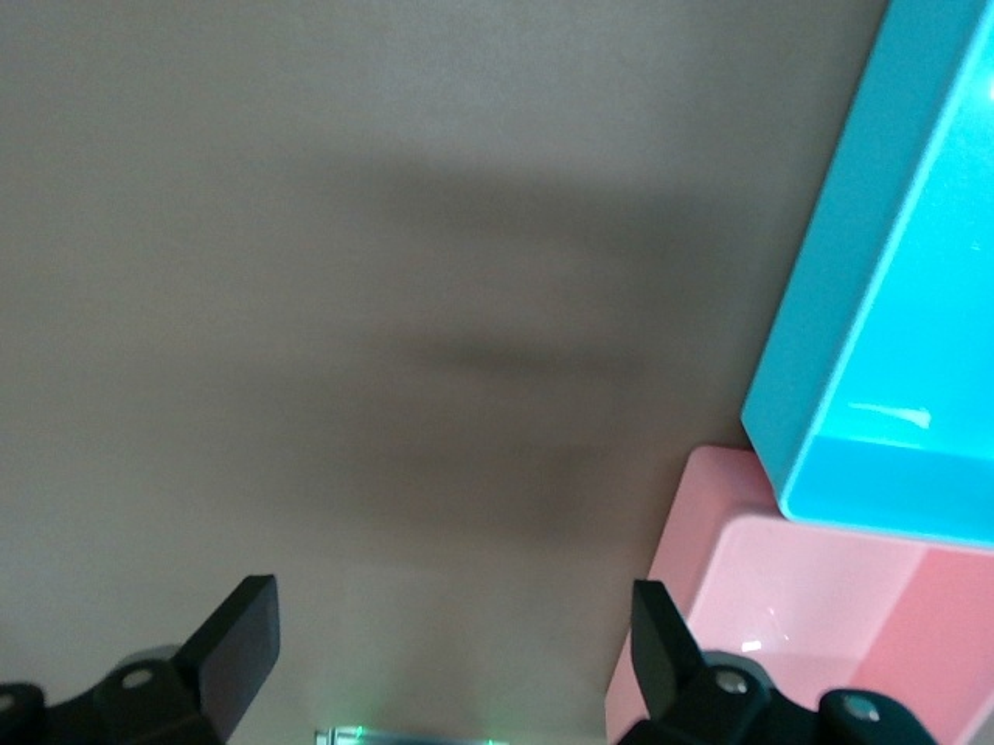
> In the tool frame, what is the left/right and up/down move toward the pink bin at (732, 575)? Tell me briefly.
Shift 20.8 centimeters right and 14.7 centimeters down.
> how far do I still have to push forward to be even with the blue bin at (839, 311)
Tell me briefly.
Close to 17.4 centimeters.
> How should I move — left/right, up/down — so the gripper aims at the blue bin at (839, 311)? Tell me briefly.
You'd go 19.9 centimeters right and 7.5 centimeters up.
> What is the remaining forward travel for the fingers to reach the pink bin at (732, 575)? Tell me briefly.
Approx. 32.1 centimeters.
